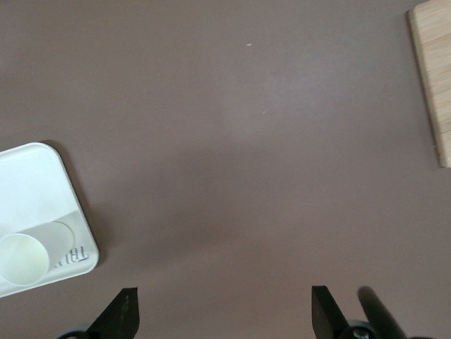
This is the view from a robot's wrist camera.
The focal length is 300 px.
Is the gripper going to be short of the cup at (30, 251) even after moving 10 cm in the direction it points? yes
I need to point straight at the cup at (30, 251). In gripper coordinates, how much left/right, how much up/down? left: 11.6 in and down: 2.7 in
